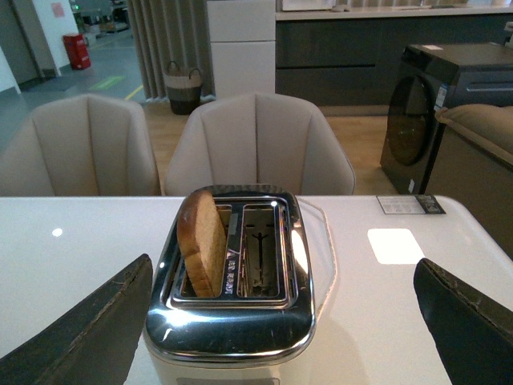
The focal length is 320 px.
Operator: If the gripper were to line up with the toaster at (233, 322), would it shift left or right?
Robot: Left
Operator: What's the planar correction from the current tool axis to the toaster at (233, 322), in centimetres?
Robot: Left by 2.7 centimetres; down by 15.2 centimetres
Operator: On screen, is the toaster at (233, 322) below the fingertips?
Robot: Yes
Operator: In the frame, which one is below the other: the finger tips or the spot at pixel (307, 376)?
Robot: The spot at pixel (307, 376)
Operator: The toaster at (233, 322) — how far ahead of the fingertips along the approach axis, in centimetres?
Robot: 10.0 centimetres
